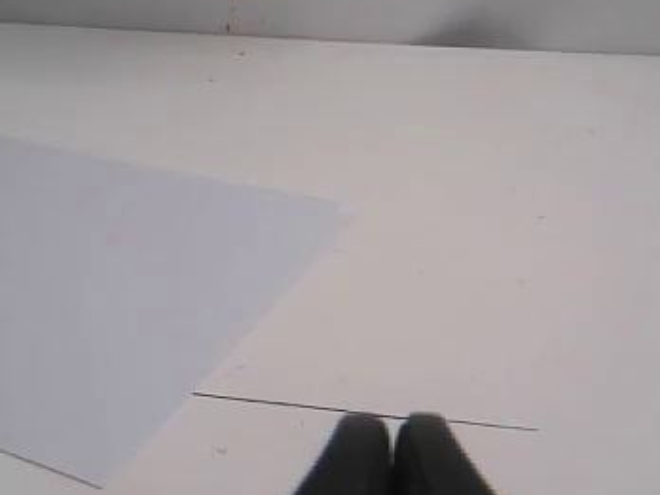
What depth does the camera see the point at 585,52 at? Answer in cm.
Around 67.6 cm.
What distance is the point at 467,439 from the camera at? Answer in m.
Somewhere near 0.356 m.
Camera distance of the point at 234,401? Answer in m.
Estimated at 0.382 m.
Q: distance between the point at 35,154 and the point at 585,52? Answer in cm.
38.6 cm
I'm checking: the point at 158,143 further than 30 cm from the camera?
Yes.
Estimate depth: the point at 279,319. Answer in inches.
That's 16.8 in.
